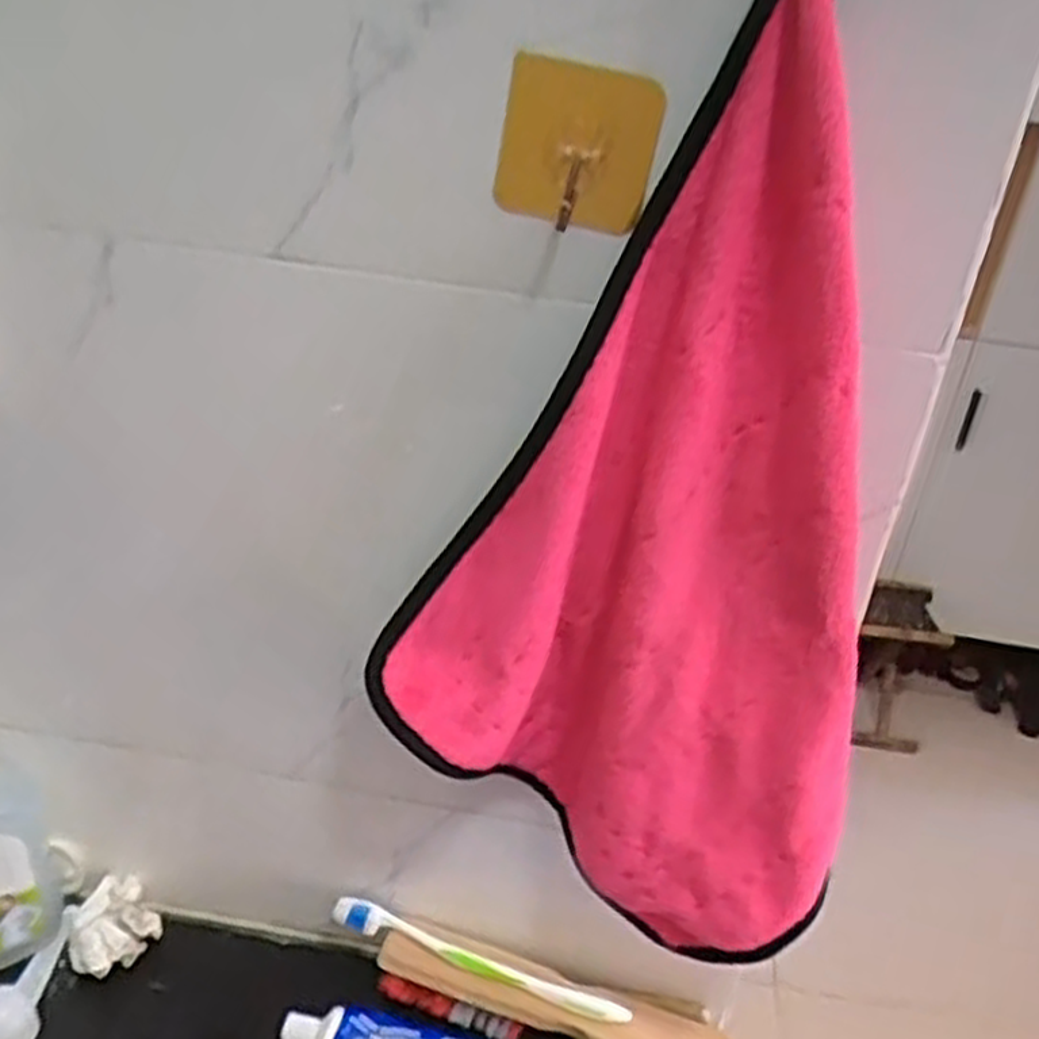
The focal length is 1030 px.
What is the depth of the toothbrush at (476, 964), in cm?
60.0
